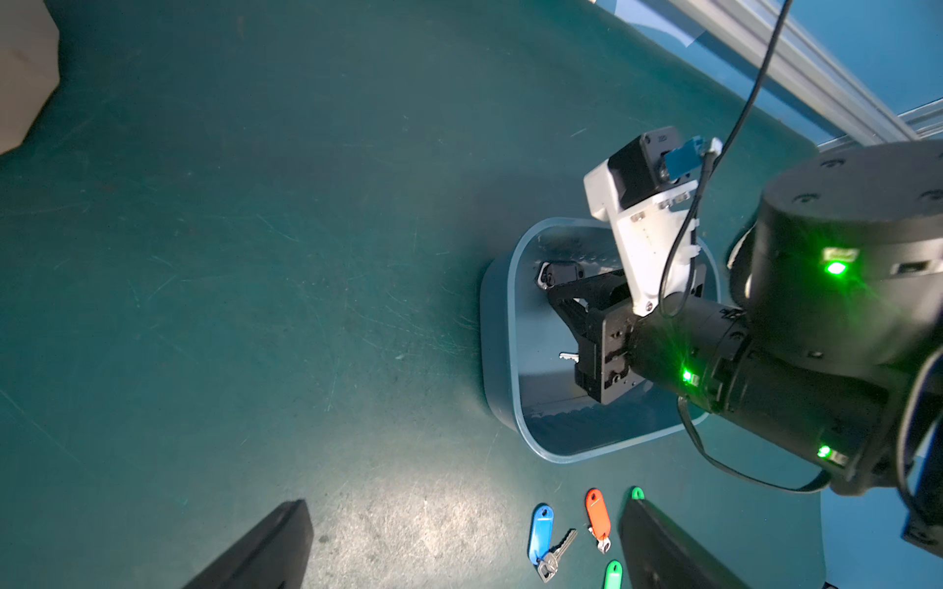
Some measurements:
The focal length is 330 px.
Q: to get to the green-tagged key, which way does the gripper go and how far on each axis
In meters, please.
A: 0.152 m right, 0.289 m down, 0.126 m forward
